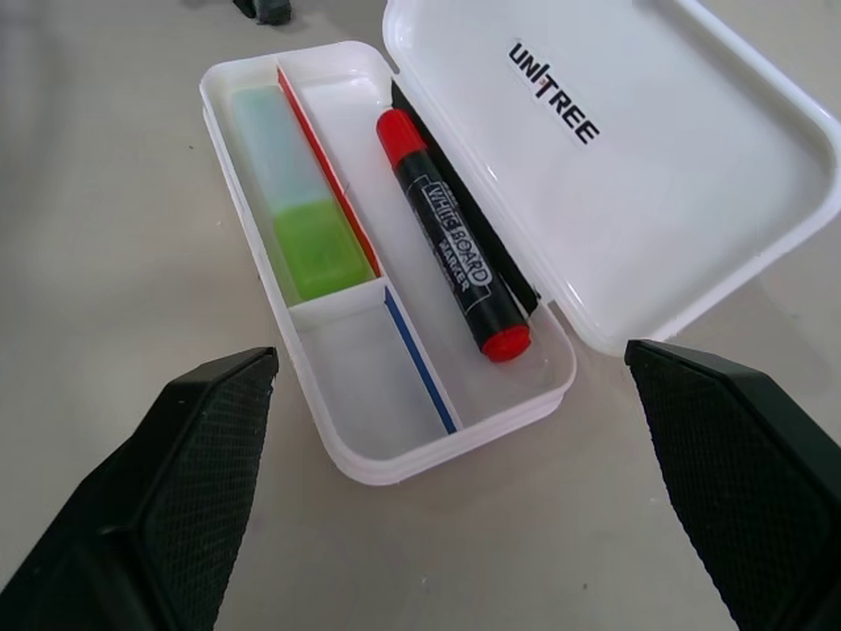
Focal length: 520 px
Quick check: width of the red-capped black marker (centimetres)? Leave out the unit.
1.4
Is the green block more than 1 cm wide, edge to edge?
Yes.
